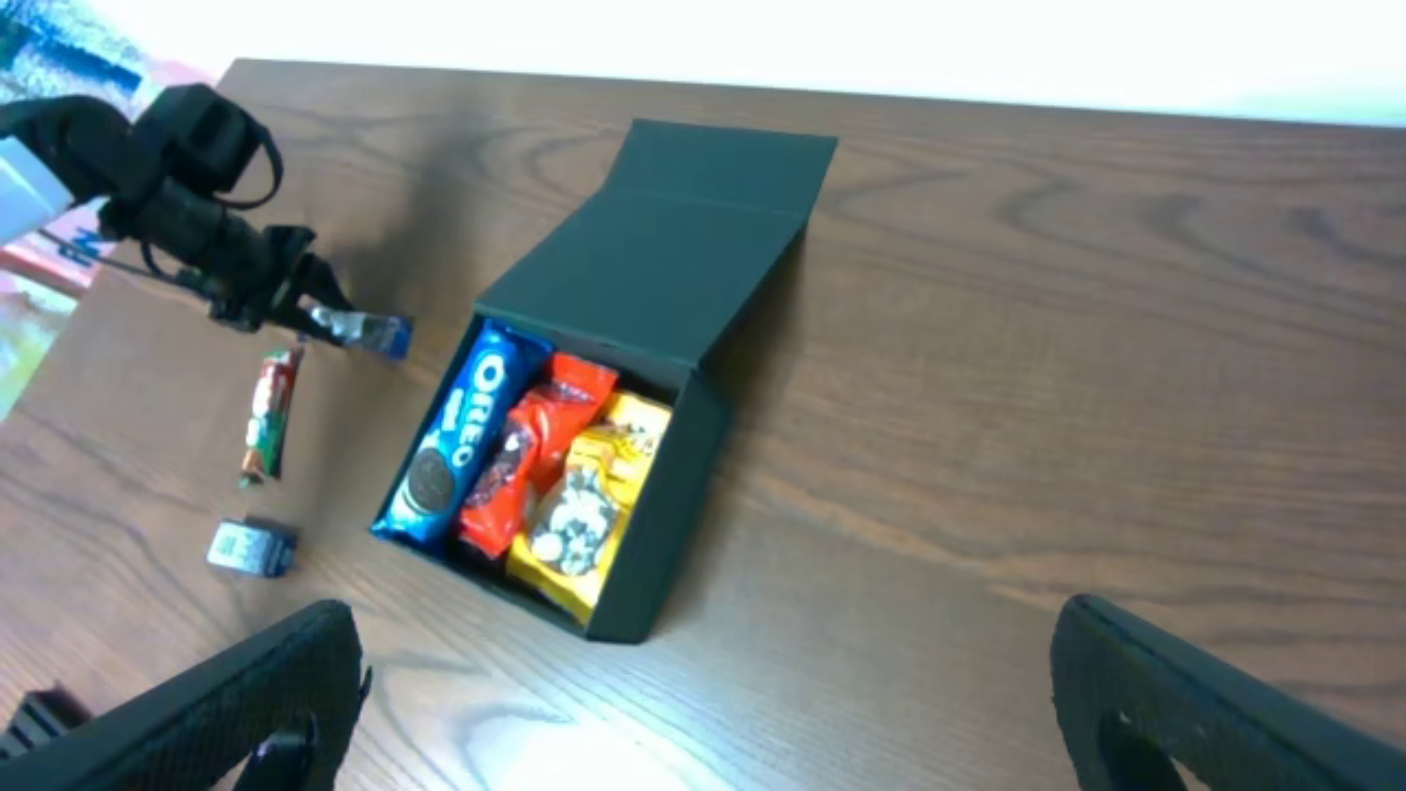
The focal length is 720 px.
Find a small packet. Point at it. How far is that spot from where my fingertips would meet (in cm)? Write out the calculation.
Where the fingertips would meet: pixel (694, 653), depth ≈ 9.5 cm
Small packet: pixel (563, 403), depth ≈ 51.9 cm
Forward = object depth - fingertip depth = 51.9 - 9.5 = 42.4 cm
Right of the fingertips ≈ -9.6 cm
Down from the fingertips ≈ -2.7 cm
Total distance = √(forward² + right² + down²) = √(42.4² + (-9.6)² + (-2.7)²) = 43.6 cm
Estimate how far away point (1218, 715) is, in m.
0.066
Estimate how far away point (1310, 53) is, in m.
0.436
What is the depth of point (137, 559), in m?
0.698
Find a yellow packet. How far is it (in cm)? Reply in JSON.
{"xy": [563, 550], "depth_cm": 47.9}
